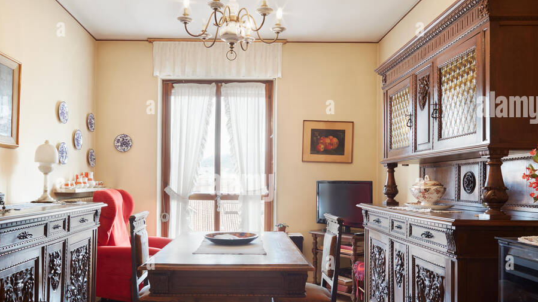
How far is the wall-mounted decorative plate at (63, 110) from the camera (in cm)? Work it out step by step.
Endpoints: (62, 100), (62, 123)
True size ~ 24.9 cm
Size in the image = 123 - 100 = 23 px
Focal length ~ 410 px
Depth = focal length * true size / size in the image = 410 * 24.9 / 23 = 443.9 cm
